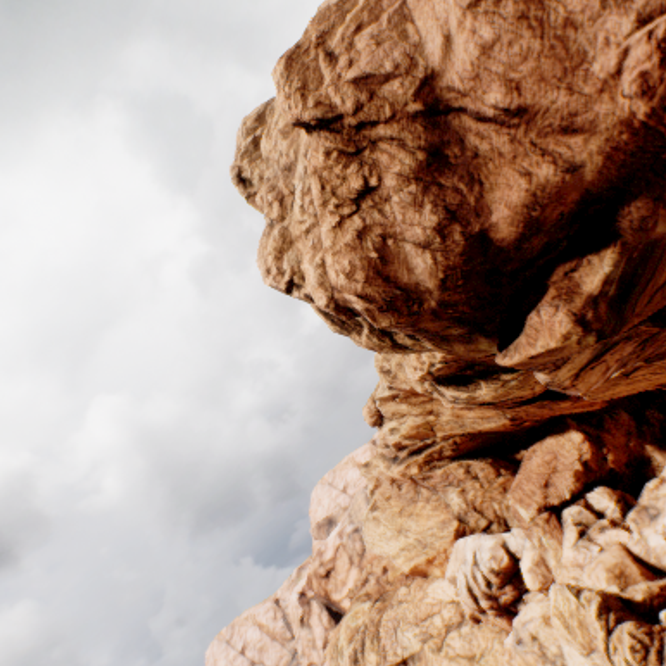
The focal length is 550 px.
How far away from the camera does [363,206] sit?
1964cm

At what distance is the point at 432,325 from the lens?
21.4 metres

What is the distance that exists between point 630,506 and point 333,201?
1662 inches

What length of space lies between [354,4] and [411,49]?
3.74 metres

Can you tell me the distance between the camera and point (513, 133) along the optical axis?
1688 centimetres

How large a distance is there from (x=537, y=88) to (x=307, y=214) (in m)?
9.55

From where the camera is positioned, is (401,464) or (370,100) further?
(401,464)

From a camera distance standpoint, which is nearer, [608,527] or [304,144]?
[304,144]

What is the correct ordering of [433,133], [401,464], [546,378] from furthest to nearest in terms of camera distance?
[401,464]
[546,378]
[433,133]

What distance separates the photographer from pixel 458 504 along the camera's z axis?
2517 inches

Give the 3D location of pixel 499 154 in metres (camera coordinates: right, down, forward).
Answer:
(4.95, -5.38, 17.39)

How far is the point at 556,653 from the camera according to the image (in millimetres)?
46870

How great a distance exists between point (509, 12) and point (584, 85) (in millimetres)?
2837

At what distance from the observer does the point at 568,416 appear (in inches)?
2266

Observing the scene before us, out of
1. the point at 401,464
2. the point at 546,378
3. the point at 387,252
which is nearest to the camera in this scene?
the point at 387,252

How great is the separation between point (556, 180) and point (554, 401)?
33.8m

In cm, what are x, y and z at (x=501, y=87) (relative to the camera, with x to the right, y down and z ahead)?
(469, -695, 1637)

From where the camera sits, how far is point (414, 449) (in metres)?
63.1

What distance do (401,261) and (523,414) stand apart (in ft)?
120

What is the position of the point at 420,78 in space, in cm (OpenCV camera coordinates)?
(263, -787, 1763)

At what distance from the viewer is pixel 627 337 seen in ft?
74.6

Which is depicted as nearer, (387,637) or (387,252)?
(387,252)

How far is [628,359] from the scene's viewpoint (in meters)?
24.5
